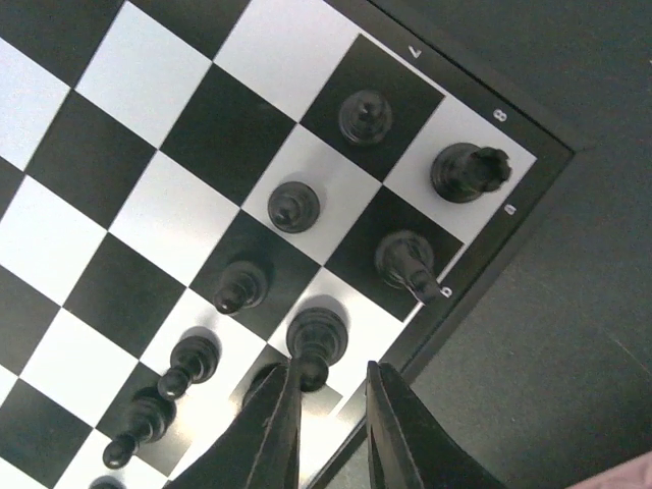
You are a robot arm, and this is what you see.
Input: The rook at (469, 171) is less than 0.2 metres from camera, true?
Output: Yep
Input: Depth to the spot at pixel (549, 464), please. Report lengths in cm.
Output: 14.8 centimetres
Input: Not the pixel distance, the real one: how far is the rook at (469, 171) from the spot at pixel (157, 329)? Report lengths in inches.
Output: 4.2 inches
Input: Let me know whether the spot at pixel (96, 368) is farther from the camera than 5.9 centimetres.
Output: Yep
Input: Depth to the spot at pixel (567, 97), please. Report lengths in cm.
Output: 12.9 centimetres
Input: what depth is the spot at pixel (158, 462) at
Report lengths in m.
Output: 0.139 metres
